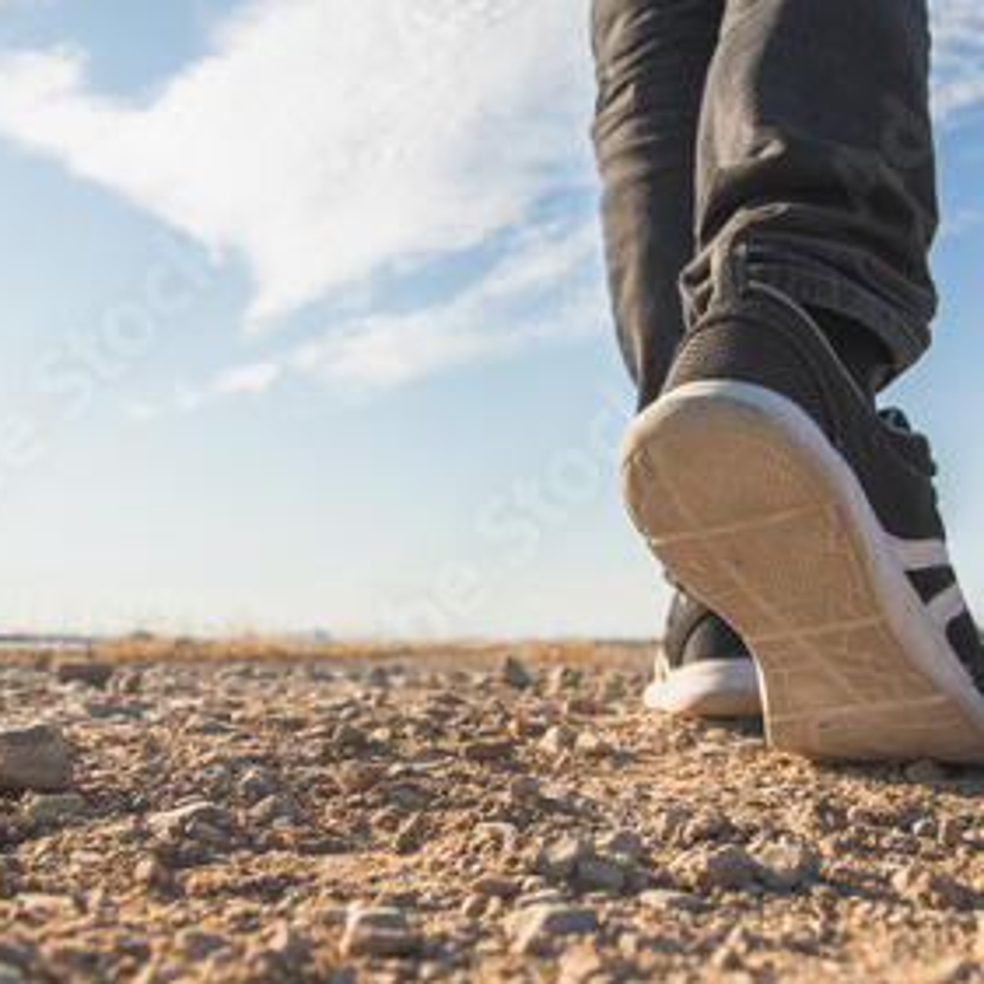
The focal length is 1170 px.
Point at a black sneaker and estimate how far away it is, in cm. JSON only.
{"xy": [814, 544], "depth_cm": 47.2}
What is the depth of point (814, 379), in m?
0.49
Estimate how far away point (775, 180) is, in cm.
53.1
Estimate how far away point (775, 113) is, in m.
0.54
